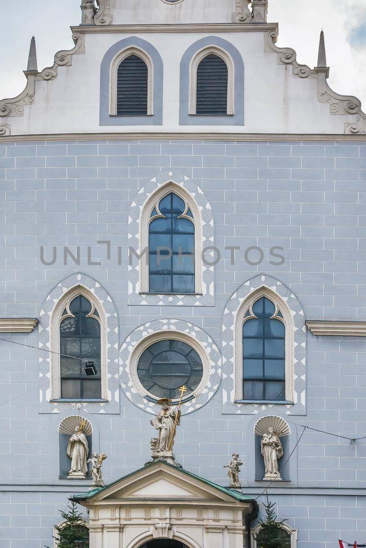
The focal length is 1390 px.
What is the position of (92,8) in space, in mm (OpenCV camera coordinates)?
(-2260, -6624, 34434)

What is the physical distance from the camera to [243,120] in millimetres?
33757

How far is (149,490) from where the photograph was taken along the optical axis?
29.5m

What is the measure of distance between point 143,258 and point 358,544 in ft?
27.5

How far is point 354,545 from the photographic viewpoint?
32.1 meters

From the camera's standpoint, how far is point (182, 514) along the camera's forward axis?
29.5 meters

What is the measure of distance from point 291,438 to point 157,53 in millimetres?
9933

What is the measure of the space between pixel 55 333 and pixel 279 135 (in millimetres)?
7203

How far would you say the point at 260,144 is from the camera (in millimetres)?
33586

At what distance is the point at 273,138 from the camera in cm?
3356

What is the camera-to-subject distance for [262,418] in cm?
3262

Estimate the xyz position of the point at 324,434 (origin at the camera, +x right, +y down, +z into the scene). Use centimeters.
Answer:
(331, 376, 3253)

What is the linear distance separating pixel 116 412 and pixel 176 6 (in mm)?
10157

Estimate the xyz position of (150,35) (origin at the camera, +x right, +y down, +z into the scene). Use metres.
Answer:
(-0.81, -5.90, 34.19)

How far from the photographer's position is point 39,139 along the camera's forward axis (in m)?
33.8

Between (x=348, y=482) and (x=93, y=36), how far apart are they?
12.5 metres

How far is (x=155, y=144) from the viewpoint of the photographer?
33700 millimetres

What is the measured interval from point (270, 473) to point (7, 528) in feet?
20.5
